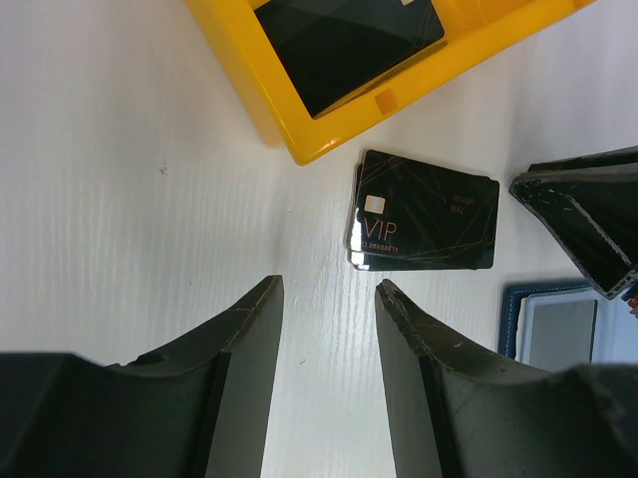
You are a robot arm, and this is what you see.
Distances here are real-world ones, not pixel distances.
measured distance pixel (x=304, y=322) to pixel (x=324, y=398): 5 centimetres
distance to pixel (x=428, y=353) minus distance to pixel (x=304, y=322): -13 centimetres
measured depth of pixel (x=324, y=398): 22 centimetres
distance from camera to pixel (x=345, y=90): 19 centimetres
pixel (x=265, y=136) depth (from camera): 19 centimetres
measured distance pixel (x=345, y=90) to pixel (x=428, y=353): 15 centimetres
